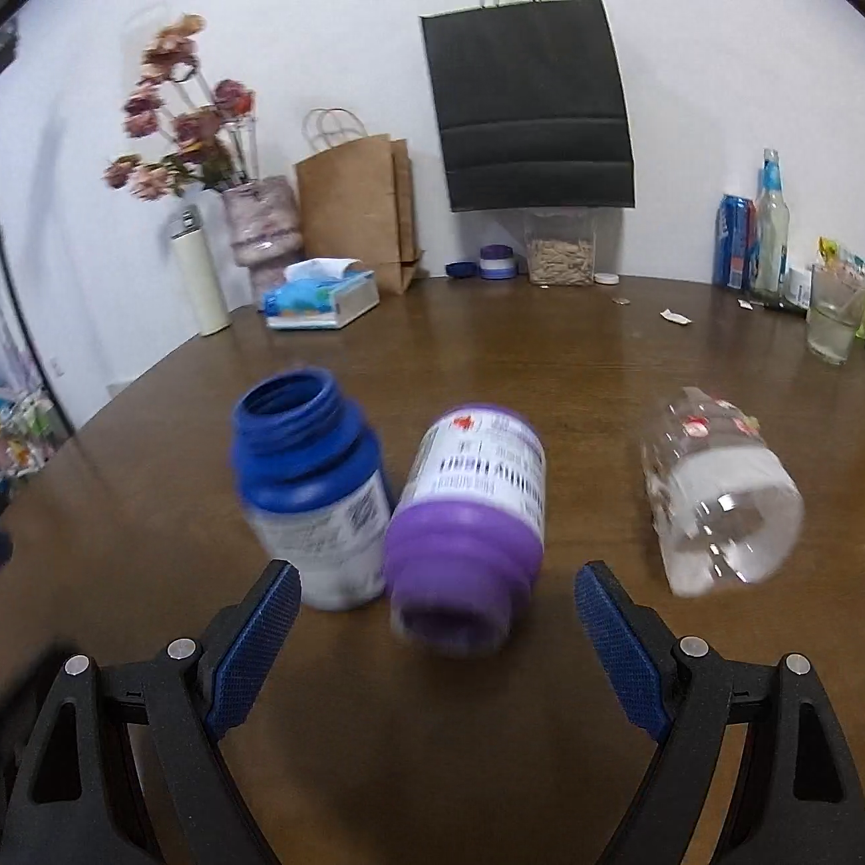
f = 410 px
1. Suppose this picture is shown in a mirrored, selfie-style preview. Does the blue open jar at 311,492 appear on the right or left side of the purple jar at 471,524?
right
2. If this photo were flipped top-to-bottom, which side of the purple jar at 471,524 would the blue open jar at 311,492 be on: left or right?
left
